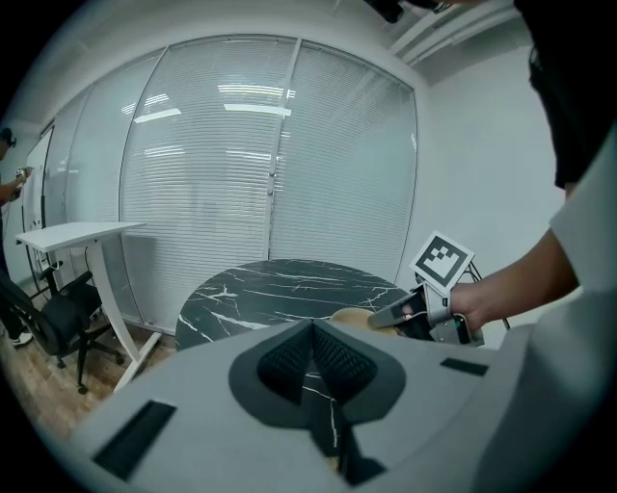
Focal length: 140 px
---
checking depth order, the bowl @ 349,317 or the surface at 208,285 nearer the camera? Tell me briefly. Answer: Should be the bowl @ 349,317.
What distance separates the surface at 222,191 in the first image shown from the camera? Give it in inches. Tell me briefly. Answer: Somewhere near 28.5 inches.
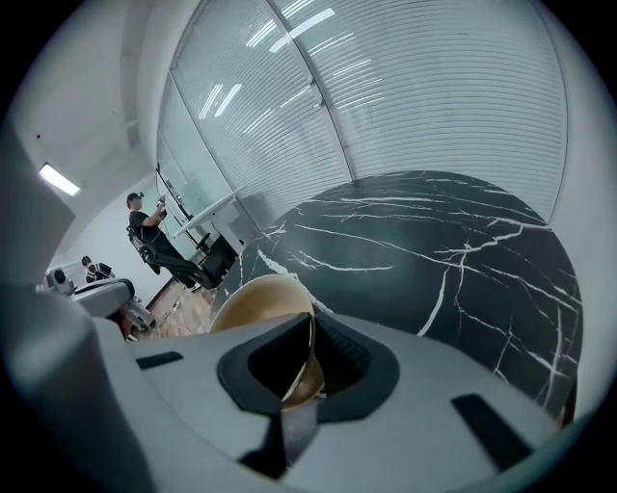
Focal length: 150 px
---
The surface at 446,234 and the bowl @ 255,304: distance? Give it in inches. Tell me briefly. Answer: 12.0 inches or so.
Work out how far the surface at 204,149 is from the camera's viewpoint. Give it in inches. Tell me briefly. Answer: The camera is 41.1 inches from the surface at 204,149.
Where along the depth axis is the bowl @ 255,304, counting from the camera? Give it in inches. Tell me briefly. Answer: It's roughly 5.6 inches from the lens.
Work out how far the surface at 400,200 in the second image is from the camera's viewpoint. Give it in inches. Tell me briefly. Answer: Looks like 12.9 inches.
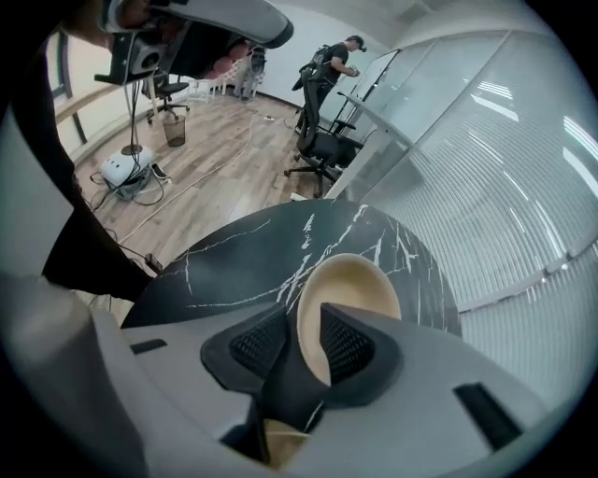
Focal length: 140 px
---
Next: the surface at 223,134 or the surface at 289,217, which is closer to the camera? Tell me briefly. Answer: That would be the surface at 289,217.
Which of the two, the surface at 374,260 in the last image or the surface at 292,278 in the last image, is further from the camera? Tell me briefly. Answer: The surface at 374,260 in the last image sits farther back.
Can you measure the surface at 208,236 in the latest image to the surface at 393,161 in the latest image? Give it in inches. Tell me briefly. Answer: The distance is about 55.7 inches.
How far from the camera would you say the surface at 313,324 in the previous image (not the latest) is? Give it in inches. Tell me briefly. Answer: Around 4.0 inches.
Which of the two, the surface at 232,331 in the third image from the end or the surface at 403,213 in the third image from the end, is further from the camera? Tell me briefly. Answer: The more distant is the surface at 403,213 in the third image from the end.
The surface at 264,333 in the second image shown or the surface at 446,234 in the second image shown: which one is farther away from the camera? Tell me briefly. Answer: It would be the surface at 446,234 in the second image shown.
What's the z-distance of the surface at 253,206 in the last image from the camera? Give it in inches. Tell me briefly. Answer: 40.7 inches.
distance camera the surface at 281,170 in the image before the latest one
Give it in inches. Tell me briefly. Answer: The surface at 281,170 in the image before the latest one sits about 33.4 inches away.
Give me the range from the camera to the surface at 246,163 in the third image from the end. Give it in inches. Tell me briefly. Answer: Somewhere near 28.2 inches.
